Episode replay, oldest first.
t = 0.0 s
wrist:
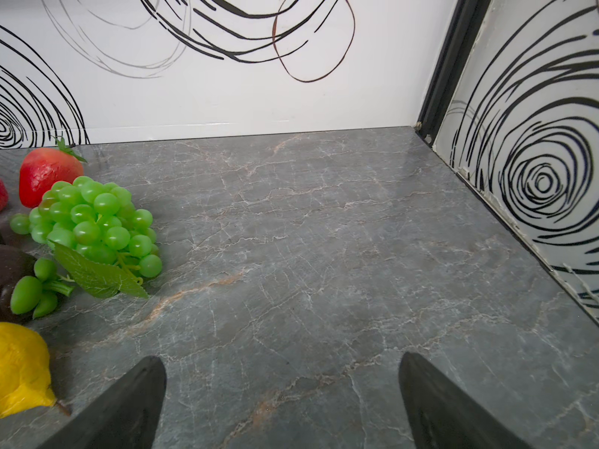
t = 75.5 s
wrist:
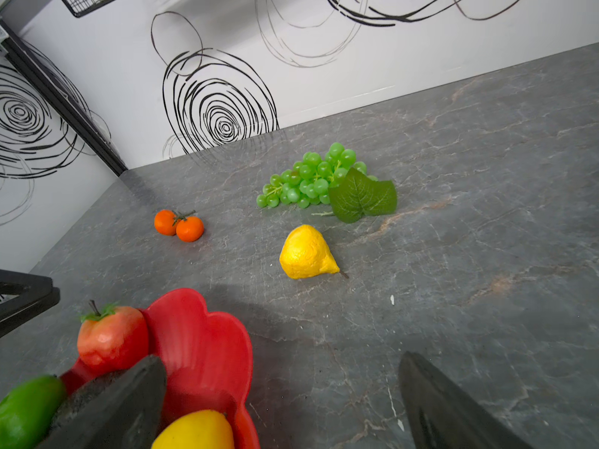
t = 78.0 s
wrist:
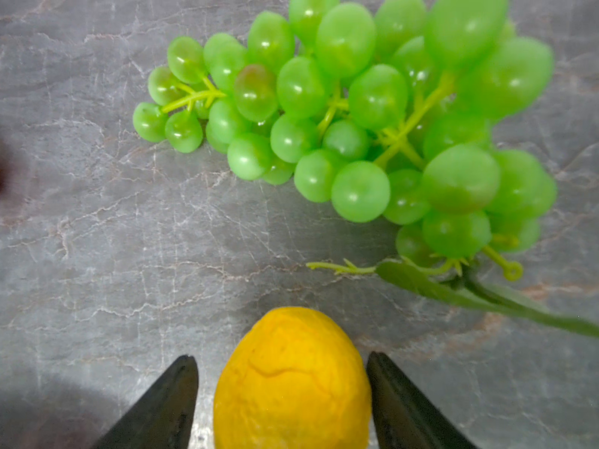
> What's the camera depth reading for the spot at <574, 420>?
About 0.109 m
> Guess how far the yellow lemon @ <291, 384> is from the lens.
About 0.073 m
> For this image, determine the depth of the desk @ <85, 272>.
About 0.133 m
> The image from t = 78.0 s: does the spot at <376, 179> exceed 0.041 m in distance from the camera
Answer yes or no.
Yes
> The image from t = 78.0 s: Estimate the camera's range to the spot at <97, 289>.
About 0.131 m
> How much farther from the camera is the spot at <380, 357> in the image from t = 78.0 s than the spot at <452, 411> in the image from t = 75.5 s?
0.020 m
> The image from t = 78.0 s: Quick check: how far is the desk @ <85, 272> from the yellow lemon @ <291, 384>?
About 0.133 m
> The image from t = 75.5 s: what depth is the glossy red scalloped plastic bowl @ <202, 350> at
About 0.248 m
